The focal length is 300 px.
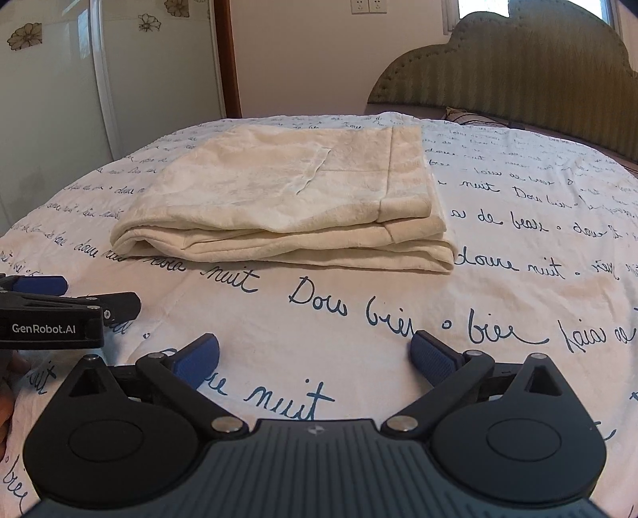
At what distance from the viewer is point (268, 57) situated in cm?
130.0

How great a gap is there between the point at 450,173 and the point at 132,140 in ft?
3.678

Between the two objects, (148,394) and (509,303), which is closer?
(148,394)

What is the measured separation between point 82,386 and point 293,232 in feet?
0.488

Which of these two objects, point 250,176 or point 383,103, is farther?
point 383,103

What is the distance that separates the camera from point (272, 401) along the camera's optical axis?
0.386 feet

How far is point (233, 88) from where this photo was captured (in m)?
1.423

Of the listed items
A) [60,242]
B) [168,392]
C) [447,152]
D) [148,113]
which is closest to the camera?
[168,392]

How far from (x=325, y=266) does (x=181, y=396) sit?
0.137 meters

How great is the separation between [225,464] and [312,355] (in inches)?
3.73

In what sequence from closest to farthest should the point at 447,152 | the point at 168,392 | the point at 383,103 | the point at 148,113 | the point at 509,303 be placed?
the point at 168,392, the point at 509,303, the point at 447,152, the point at 148,113, the point at 383,103

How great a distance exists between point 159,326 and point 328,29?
5.166 ft

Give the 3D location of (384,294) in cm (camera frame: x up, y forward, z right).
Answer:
(-1.6, 16.9, 3.9)

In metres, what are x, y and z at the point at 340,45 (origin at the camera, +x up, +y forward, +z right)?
(1.105, 1.177, 0.122)

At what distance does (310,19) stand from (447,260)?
157.3 centimetres

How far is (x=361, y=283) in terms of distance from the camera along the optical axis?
6.98 inches

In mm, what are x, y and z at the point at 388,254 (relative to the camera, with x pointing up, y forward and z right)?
(8, 186, 46)

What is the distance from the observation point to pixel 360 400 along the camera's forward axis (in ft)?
0.382

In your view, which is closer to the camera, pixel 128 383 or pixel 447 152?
pixel 128 383

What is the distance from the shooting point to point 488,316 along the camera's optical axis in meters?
0.146

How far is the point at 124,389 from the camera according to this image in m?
0.073

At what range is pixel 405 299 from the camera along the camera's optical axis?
16.5 centimetres

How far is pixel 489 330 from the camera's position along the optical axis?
0.138 meters
